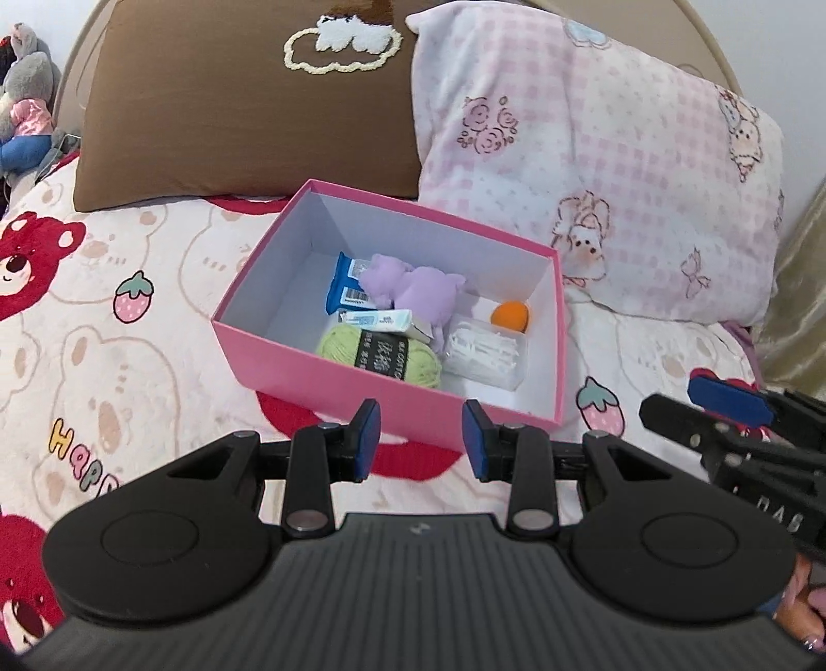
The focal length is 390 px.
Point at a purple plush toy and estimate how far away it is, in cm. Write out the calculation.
Pixel: (391, 283)
Edge pixels: (359, 283), (452, 315)
Apparent size = √((452 − 359)² + (315 − 283)²) = 98 px
Actual size ≈ 10.1 cm
Depth = focal length × actual size / apparent size = 390 × 10.1 / 98 = 40.2 cm
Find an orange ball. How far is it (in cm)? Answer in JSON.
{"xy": [511, 315], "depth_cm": 42.9}
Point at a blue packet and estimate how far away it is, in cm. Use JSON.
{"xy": [345, 294], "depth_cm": 40.6}
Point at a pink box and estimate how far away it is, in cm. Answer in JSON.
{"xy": [271, 320], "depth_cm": 39.8}
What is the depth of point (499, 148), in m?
0.416
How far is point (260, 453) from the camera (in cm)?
9.1
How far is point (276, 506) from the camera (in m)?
0.282
